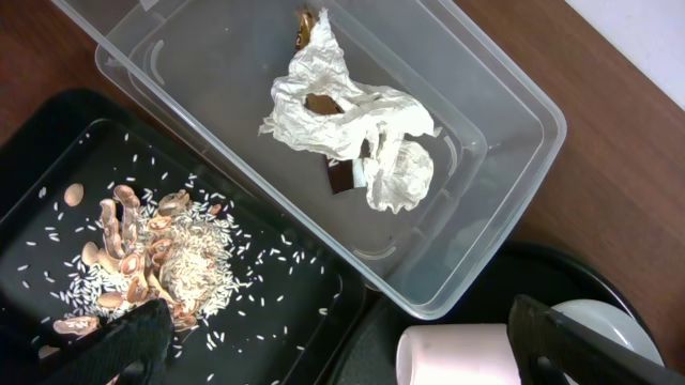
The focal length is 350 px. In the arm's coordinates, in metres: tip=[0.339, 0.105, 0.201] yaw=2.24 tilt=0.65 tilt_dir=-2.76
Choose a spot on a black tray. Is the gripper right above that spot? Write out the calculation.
Black tray: at (70, 149)
Where the gripper would land: (290, 270)
Error right in the picture ≈ -0.177 m
Error up in the picture ≈ 0.095 m
Picture right, in the arm's axes = (cos(yaw), sin(yaw)) = (cos(2.24), sin(2.24)) = (-0.620, 0.784)
Picture up, in the arm's axes = (-sin(yaw), cos(yaw)) = (-0.784, -0.620)
Move = error right × picture right + error up × picture up = -0.177 × (-0.620, 0.784) + 0.095 × (-0.784, -0.620) = (0.035, -0.198) m
New position = tip + move = (0.339, 0.105) + (0.035, -0.198) = (0.374, -0.093) m
Distance to move = √(0.035² + (-0.198)²) = 0.201 m
Lined up (within 0.02 m)? 0.201 ≥ 0.02, so no
